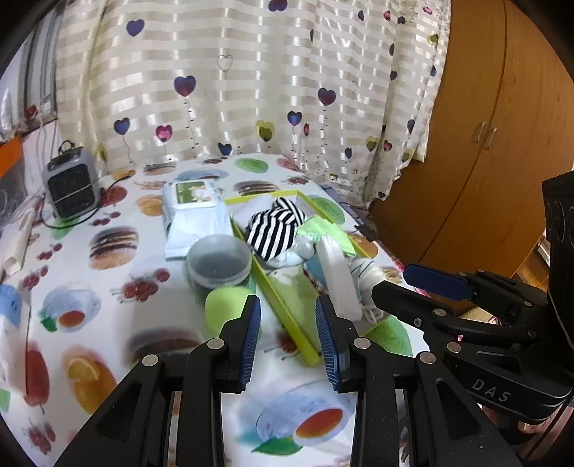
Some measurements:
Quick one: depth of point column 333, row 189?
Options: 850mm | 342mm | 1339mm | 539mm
850mm
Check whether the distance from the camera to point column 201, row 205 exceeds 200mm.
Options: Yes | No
Yes
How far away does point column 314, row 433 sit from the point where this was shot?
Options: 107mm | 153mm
153mm
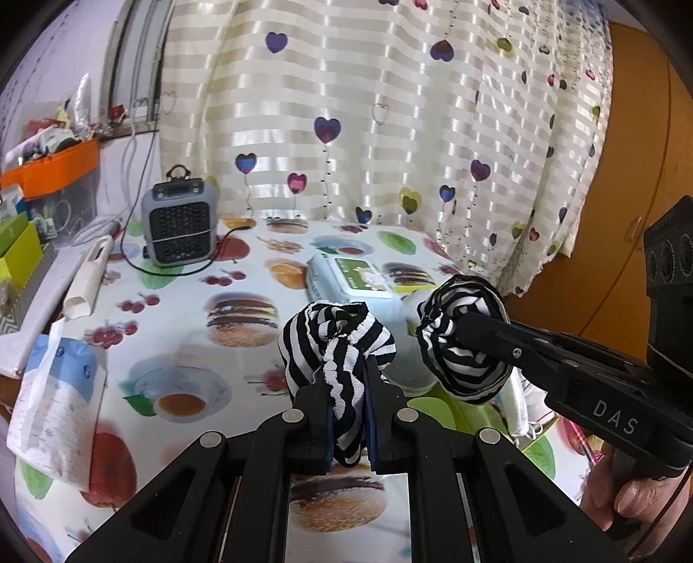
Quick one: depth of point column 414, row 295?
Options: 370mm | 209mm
370mm
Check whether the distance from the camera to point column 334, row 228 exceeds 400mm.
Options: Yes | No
Yes
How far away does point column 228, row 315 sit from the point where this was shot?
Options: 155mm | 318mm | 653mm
318mm
